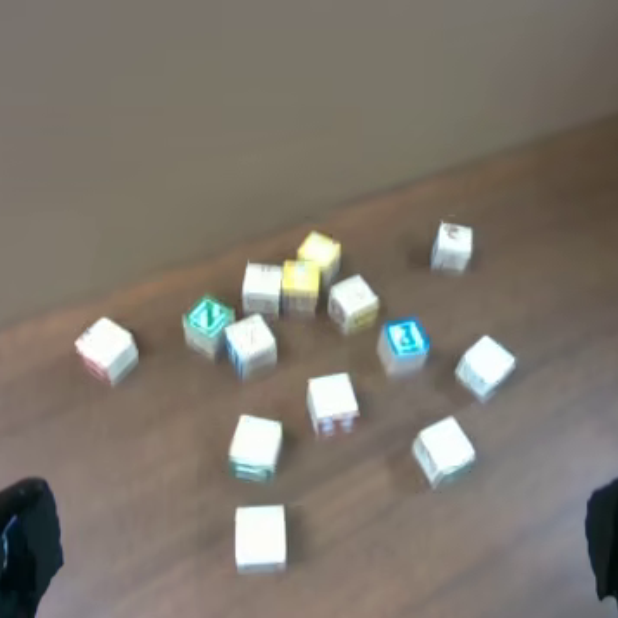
Input: What's the distance between the gripper's fingertips and the whitish cube @ 260,520?
Output: approx. 278 mm
Input: What's the distance between the gripper's fingertips and the pale numbered cube @ 257,437?
Output: approx. 297 mm
